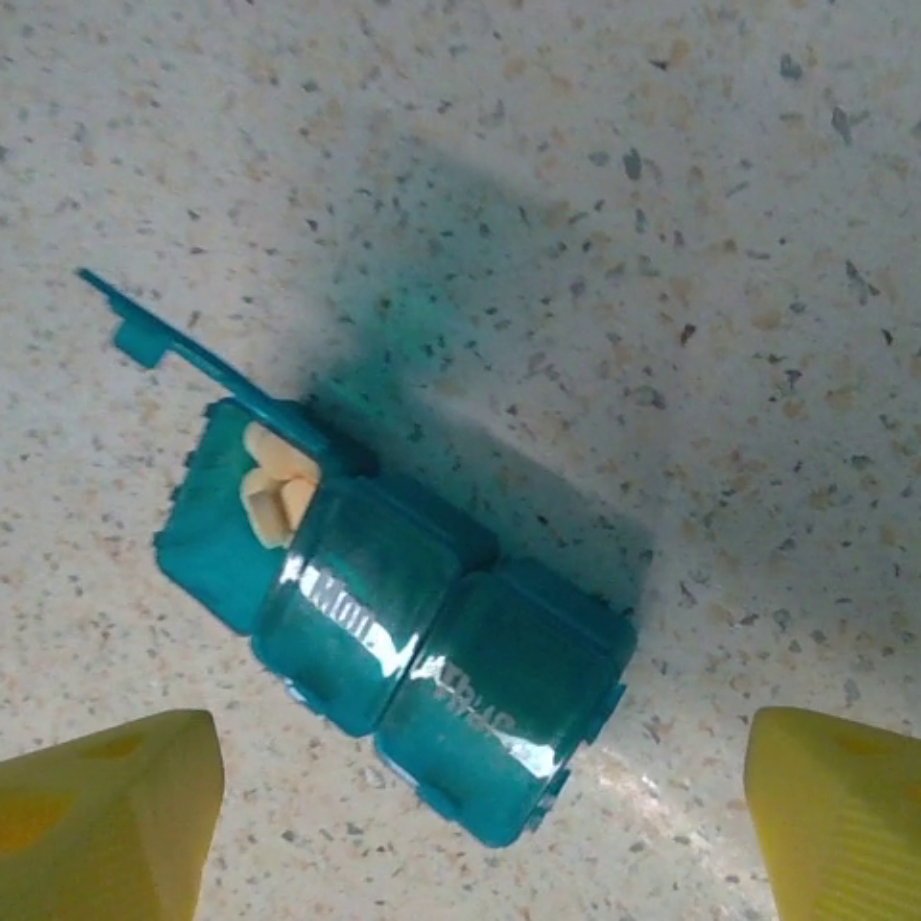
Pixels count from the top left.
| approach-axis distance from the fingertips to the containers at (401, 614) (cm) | 3.0 |
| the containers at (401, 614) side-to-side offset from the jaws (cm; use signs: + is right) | -1.3 |
